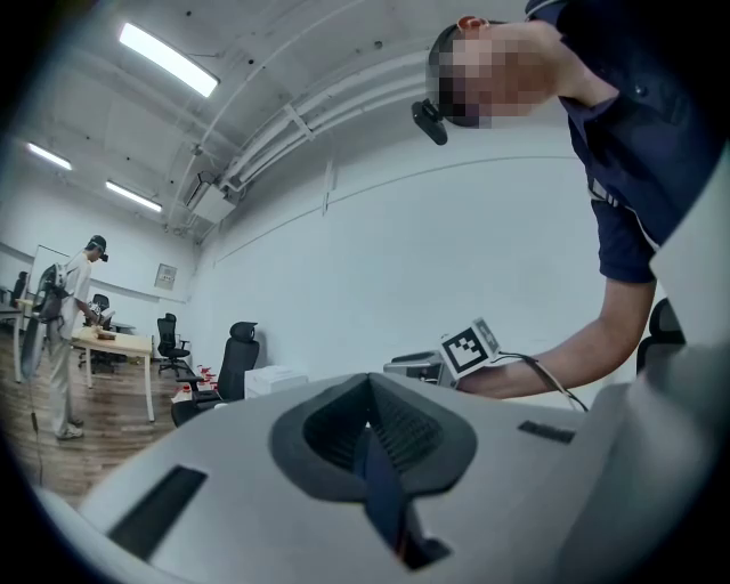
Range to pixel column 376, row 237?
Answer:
approximately 103.5 cm
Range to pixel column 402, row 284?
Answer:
approximately 89.6 cm
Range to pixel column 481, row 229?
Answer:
approximately 76.4 cm
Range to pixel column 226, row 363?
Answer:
approximately 116.5 cm
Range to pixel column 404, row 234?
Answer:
approximately 95.7 cm
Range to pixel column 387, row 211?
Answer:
approximately 104.5 cm
